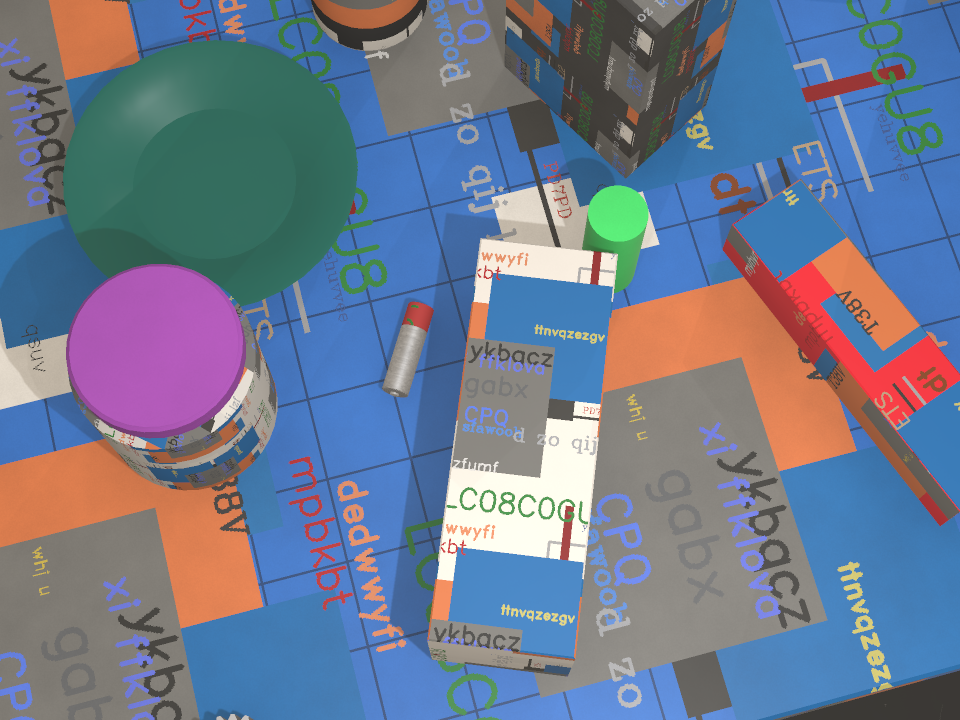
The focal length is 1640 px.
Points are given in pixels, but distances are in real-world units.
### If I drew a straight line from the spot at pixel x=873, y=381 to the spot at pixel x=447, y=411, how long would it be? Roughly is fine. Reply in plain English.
It's about 221mm.

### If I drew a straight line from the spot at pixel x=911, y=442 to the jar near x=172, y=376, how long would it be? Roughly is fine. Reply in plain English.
It's about 367mm.

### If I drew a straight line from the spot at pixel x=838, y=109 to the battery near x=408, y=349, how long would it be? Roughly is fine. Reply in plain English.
It's about 281mm.

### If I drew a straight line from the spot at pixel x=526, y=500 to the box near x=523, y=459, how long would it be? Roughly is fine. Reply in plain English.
It's about 20mm.

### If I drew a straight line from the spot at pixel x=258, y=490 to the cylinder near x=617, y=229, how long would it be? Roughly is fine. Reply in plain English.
It's about 231mm.

